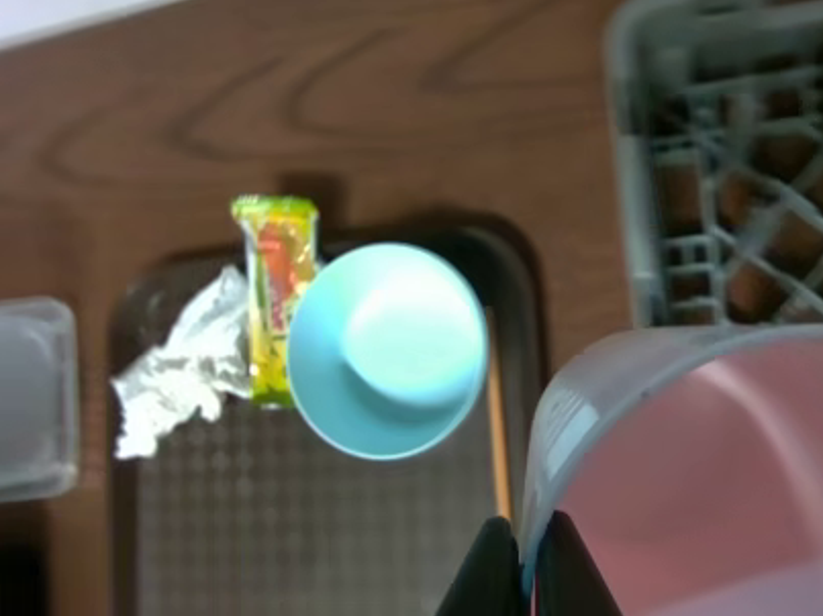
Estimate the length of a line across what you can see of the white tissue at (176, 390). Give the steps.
Real size ≈ 12.1 cm
Edges: (114, 455), (245, 320)
Apparent size = √((245 − 114)² + (455 − 320)²) = 188 px
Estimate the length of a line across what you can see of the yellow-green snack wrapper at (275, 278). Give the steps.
Real size ≈ 12.8 cm
Edges: (275, 196), (275, 402)
Apparent size = 402 − 196 = 206 px
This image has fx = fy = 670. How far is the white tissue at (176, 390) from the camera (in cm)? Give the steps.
Distance = focal length × real size ÷ apparent size = 670 × 12.1 ÷ 188 = 43.1 cm
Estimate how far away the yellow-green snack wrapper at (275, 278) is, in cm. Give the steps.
Distance = focal length × real size ÷ apparent size = 670 × 12.8 ÷ 206 = 41.6 cm
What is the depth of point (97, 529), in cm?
45.7
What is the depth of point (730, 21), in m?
0.318
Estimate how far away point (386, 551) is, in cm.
40.8
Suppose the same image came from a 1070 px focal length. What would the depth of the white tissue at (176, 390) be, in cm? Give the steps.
Distance = focal length × real size ÷ apparent size = 1070 × 12.1 ÷ 188 = 68.9 cm
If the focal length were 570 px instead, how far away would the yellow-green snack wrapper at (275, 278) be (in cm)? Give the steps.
Distance = focal length × real size ÷ apparent size = 570 × 12.8 ÷ 206 = 35.4 cm
